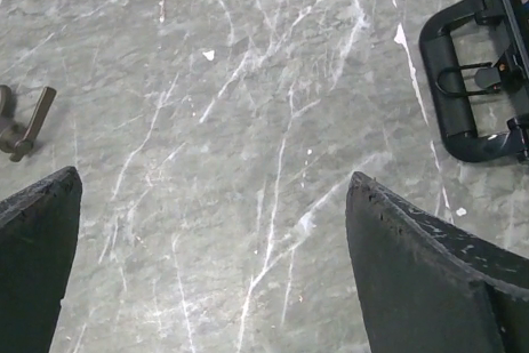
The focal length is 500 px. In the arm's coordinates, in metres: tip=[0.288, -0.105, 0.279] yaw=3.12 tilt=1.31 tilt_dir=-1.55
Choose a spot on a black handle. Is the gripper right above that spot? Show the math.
Black handle: pixel (475, 149)
Where the gripper would land: (275, 280)
Offset right in the image ≈ 0.159 m
Offset up in the image ≈ 0.092 m
Image right, in the arm's axes = (cos(yaw), sin(yaw)) = (cos(3.12), sin(3.12)) = (-1.000, 0.022)
Image up, in the arm's axes = (-sin(yaw), cos(yaw)) = (-0.022, -1.000)
Move = offset right · image right + offset up · image up = 0.159 · (-1.000, 0.022) + 0.092 · (-0.022, -1.000) = (-0.161, -0.089) m
New position = tip + move = (0.288, -0.105) + (-0.161, -0.089) = (0.127, -0.194) m
Distance to move = √((-0.161)² + (-0.089)²) = 0.184 m
Lined up (within 0.02 m)? 0.184 ≥ 0.02, so no
